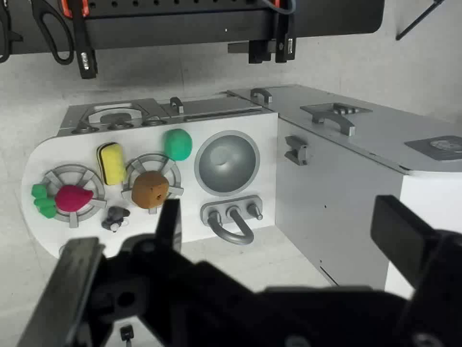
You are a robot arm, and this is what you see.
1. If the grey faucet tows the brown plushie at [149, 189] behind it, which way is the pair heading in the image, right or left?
Right.
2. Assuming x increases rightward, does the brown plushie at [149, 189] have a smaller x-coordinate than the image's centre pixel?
Yes.
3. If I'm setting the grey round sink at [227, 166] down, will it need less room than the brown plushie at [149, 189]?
No.
